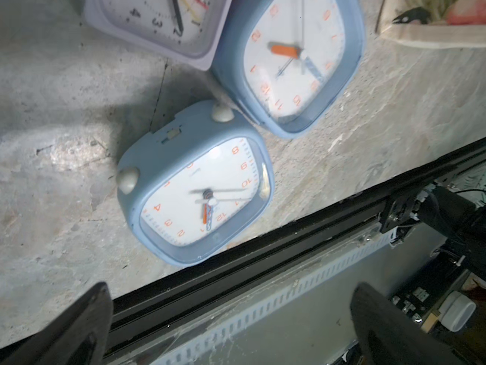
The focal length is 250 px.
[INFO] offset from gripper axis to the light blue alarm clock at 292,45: Right 3.9 centimeters, up 7.1 centimeters
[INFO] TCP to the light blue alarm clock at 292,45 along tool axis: 10.8 centimeters
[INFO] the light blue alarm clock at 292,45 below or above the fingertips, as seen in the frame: Above
